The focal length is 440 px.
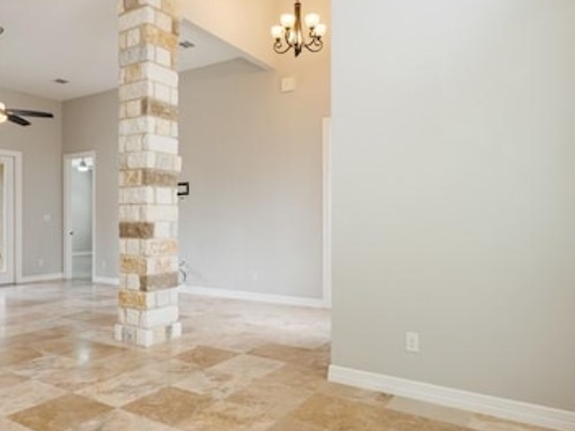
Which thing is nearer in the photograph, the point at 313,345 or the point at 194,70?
the point at 313,345

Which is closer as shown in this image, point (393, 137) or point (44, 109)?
point (393, 137)

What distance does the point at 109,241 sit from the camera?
790 centimetres

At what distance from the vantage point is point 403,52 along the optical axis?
9.79ft

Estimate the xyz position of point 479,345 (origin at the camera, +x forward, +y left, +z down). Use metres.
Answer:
(2.76, -1.13, 0.79)

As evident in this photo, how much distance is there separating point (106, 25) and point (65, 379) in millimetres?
4299

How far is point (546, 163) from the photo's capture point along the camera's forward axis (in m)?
2.61

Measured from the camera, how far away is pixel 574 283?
254 cm

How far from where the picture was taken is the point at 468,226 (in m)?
2.80

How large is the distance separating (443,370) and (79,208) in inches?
395

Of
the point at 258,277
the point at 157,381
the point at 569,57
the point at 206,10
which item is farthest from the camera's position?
the point at 258,277

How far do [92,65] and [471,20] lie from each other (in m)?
5.83

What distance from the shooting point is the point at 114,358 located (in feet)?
11.5

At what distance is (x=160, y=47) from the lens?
4.05 m

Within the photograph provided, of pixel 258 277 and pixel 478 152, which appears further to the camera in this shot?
pixel 258 277

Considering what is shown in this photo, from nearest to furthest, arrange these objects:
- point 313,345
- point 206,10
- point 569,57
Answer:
point 569,57 → point 313,345 → point 206,10

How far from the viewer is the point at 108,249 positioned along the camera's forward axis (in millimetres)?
7929

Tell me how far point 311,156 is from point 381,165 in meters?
3.00

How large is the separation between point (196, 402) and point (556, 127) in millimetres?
2632

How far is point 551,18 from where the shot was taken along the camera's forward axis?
260cm

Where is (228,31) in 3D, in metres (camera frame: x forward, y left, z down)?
(5.39, 0.76, -2.26)

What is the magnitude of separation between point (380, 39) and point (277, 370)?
2511 mm

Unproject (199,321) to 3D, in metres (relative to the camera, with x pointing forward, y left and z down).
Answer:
(4.95, 1.04, 1.23)
